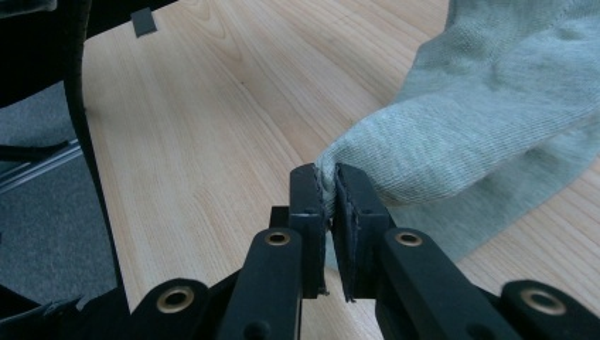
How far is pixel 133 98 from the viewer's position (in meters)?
0.24

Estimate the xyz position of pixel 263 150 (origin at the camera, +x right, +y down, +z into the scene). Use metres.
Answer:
(-0.023, -0.012, 0.197)

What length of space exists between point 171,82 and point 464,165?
0.745ft

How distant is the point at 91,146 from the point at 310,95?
0.537 feet

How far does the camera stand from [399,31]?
24.5 cm

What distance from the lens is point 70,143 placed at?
1095 millimetres

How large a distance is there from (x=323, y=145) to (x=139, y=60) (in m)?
0.19

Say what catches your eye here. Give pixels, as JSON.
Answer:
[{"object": "cloth", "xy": [483, 119]}]

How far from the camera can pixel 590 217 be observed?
14.8 centimetres

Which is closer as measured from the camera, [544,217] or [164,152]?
[544,217]

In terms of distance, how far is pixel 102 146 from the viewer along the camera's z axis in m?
0.22

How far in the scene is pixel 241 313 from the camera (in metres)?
0.05

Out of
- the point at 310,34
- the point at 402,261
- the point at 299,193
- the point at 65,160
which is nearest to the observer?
the point at 402,261

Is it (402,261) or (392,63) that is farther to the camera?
(392,63)

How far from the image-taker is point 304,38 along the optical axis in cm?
25.6

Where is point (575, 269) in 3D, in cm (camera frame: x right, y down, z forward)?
(12.3, 4.5, 13.6)

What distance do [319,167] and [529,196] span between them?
0.12 metres

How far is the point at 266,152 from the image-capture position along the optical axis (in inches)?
7.73
